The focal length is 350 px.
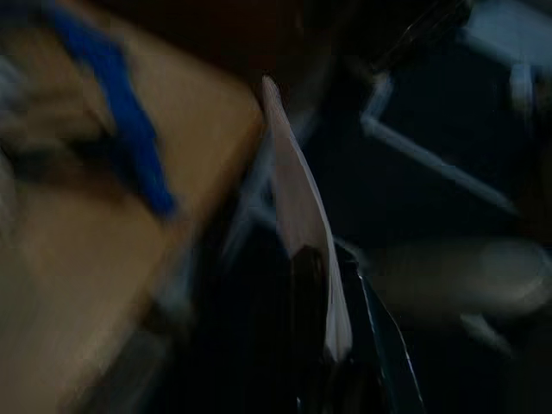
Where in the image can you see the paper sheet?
(297,208)

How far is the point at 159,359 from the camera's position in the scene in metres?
0.852

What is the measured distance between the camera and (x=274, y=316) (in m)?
0.072

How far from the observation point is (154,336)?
0.854 meters

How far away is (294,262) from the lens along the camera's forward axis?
83 mm

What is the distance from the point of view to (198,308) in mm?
877

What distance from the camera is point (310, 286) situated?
76 mm

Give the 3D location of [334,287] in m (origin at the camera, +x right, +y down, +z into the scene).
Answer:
(0.012, 0.017, 0.074)

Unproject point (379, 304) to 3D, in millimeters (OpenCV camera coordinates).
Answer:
(22, 22, 78)

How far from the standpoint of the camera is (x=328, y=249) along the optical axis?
0.268ft

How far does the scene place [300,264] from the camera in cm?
8.2
